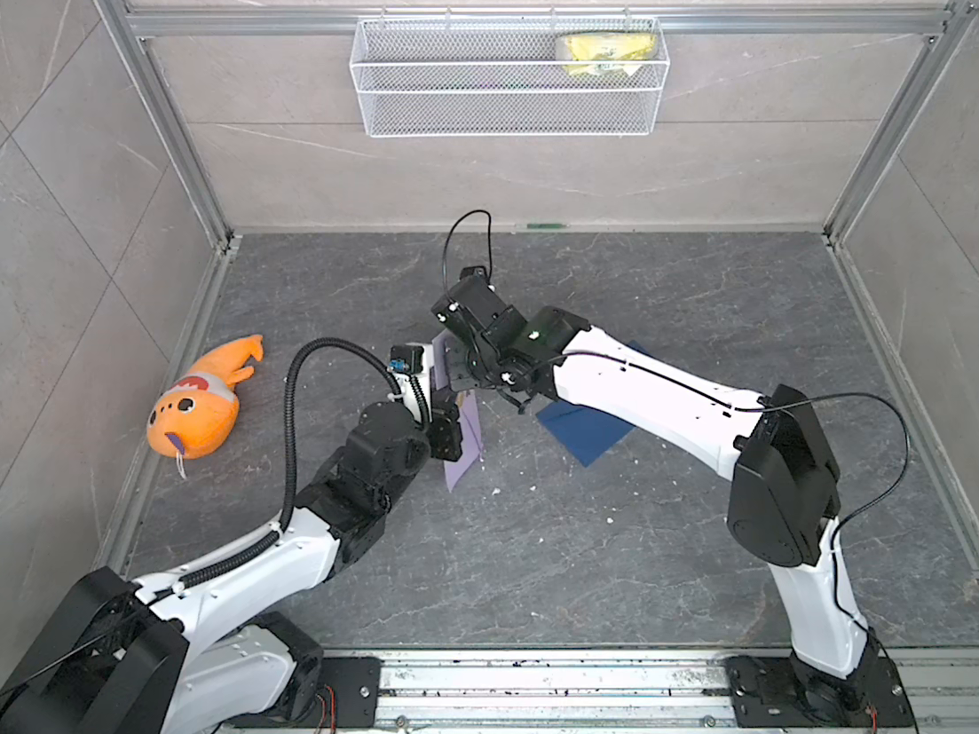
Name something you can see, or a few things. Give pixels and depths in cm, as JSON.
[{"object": "orange fish plush toy", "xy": [193, 417], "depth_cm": 88.4}]
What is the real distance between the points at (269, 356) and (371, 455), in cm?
51.0
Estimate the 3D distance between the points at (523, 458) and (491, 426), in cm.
6.9
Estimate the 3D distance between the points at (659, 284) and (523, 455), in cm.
41.1
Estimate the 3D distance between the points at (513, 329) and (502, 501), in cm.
35.4
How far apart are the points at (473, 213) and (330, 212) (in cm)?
64.3
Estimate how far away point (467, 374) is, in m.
0.780
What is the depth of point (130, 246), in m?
0.984
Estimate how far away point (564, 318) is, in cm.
63.8
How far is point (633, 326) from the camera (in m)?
1.095
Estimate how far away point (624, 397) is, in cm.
56.7
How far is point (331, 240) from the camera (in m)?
1.218
